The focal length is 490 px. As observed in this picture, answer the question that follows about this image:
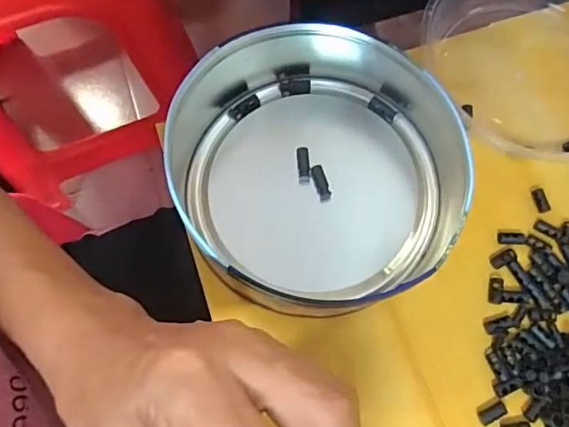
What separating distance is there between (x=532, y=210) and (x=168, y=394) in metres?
0.301

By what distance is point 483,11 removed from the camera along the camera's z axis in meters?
0.411

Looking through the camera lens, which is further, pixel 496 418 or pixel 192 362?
pixel 496 418

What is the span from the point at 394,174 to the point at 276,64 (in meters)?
0.146

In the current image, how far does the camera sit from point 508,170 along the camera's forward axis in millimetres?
367

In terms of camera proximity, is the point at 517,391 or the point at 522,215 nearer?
the point at 517,391

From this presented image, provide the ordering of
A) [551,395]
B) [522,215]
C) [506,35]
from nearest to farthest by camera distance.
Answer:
[551,395] < [522,215] < [506,35]

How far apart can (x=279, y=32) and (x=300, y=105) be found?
70 millimetres

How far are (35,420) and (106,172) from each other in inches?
26.25

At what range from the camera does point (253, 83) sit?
1.290ft

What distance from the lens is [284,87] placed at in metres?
0.390

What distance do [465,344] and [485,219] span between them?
0.300 ft

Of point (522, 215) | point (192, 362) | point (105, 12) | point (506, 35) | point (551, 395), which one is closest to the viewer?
point (192, 362)

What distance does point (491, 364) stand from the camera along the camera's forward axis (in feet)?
1.077

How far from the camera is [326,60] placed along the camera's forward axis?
1.222 ft

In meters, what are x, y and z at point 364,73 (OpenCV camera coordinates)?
(0.064, -0.112, 0.378)

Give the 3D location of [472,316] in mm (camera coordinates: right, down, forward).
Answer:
(133, 72, 338)

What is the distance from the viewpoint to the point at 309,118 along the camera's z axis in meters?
0.406

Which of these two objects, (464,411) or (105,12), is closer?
(464,411)

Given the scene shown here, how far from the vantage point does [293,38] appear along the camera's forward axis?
34.6 cm

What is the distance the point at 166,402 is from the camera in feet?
0.576

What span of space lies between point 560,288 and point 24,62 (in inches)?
41.17

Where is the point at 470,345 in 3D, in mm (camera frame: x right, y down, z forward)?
(129, 90, 332)
